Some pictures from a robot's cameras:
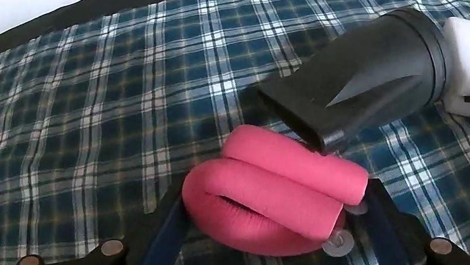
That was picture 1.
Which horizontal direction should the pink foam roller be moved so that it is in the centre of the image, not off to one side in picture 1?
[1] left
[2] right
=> 1
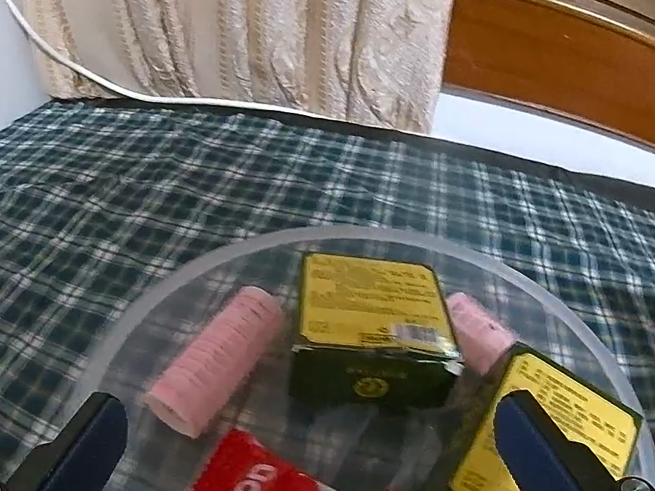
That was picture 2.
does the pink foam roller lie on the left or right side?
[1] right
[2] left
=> 2
